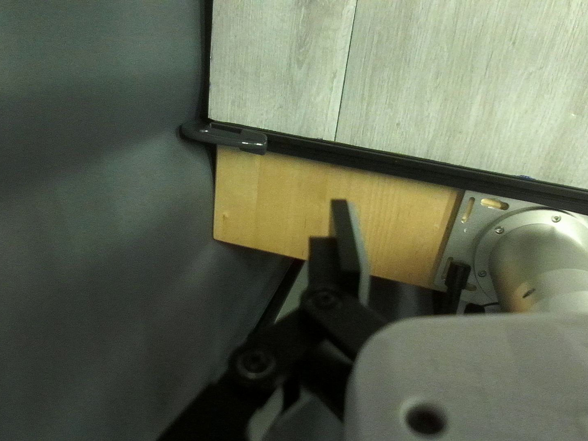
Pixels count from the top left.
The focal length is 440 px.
viewer distance to the spot at pixel (349, 266) = 0.111 meters
3D dist the spot at pixel (75, 280) to the spot at pixel (293, 82) = 0.301 meters
depth to the spot at pixel (575, 132) = 0.436 meters
measured distance the spot at pixel (349, 266) to the spot at pixel (465, 268) = 0.442 meters
the spot at pixel (90, 102) / the spot at pixel (42, 410) distance = 0.265 meters
estimated depth of the spot at pixel (90, 102) = 0.374 meters
viewer distance to the spot at pixel (75, 280) = 0.388 meters
nearer the camera, the spot at pixel (42, 410) or the spot at pixel (293, 82) = the spot at pixel (42, 410)
